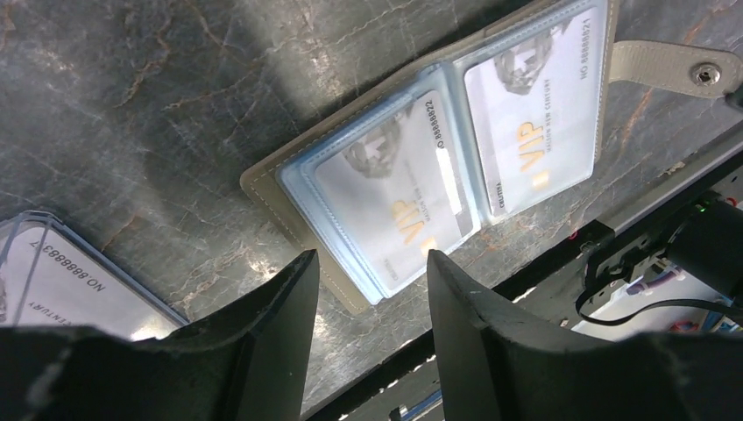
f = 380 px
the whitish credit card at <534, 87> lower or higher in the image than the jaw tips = higher
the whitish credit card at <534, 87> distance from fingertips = 9.4 centimeters
